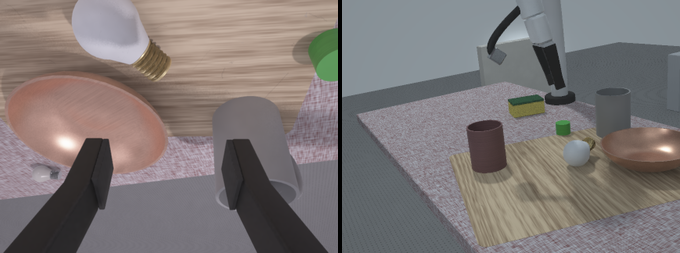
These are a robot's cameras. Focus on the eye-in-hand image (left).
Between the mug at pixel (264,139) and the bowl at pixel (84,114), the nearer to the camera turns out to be the mug.
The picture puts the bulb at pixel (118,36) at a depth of 18.2cm.
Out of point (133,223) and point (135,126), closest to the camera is point (135,126).
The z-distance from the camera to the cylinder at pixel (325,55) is 20.6cm.
